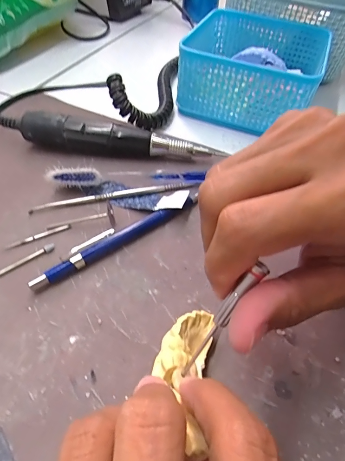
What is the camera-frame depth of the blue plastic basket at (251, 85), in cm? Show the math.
Edge pixels: (179, 45), (325, 73)
True span across the line of sight ≈ 15.5 cm
Apparent span = √((325 - 179)² + (73 - 45)²) = 149 px
Focal length ≈ 310 px
Distance from the camera = focal length · true span / apparent span = 310 · 15.5 / 149 = 32.2 cm
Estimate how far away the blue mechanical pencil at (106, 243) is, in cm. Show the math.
Edge pixels: (30, 287), (196, 197)
True span across the line of sight ≈ 12.6 cm
Apparent span = √((196 - 30)² + (287 - 197)²) = 189 px
Distance from the camera = focal length · true span / apparent span = 310 · 12.6 / 189 = 20.7 cm
